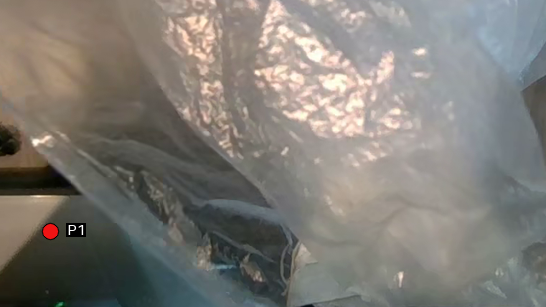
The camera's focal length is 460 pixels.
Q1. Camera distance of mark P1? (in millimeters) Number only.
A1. 422

